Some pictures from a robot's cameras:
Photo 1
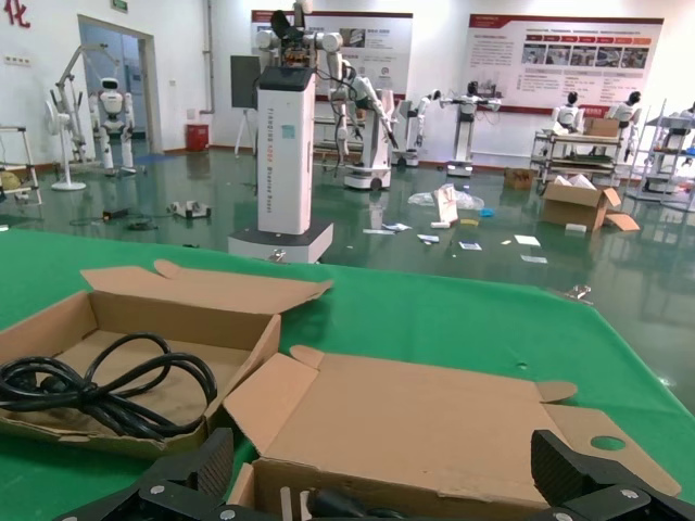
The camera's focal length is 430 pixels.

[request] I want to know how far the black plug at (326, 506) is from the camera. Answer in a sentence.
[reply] That's 25cm.
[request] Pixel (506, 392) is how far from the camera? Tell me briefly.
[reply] Somewhere near 45cm.
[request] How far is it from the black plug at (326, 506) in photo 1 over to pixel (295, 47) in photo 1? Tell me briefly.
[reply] approx 268cm
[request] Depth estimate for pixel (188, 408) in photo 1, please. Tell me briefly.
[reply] Around 41cm.
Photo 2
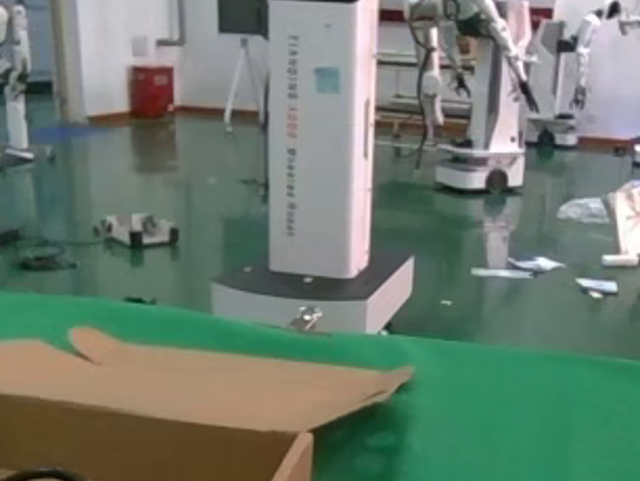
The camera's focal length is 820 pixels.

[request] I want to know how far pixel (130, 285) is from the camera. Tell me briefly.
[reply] Somewhere near 367cm.
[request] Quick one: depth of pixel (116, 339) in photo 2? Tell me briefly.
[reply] Maybe 79cm.
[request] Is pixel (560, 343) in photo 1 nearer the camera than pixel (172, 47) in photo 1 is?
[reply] yes
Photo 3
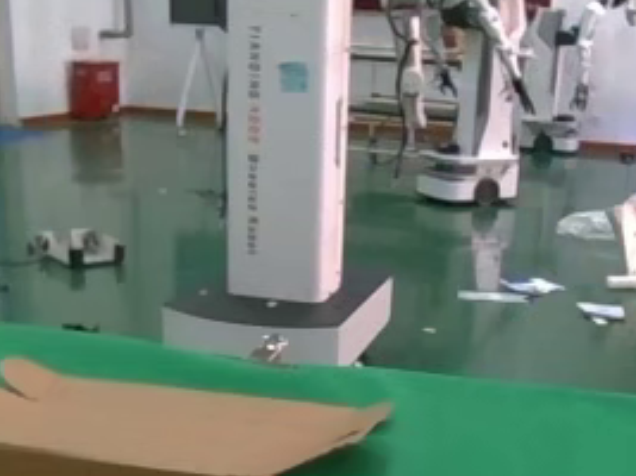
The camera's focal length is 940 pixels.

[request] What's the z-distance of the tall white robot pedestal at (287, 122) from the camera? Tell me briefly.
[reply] 259cm or so.
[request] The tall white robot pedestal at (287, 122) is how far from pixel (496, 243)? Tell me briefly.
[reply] About 236cm.
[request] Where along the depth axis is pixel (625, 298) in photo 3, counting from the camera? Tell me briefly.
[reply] Looks like 382cm.
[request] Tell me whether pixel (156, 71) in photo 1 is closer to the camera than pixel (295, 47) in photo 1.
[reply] no
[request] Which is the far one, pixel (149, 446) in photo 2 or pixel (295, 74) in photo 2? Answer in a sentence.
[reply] That would be pixel (295, 74) in photo 2.
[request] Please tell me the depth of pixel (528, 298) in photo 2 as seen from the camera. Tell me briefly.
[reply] Roughly 346cm from the viewpoint.
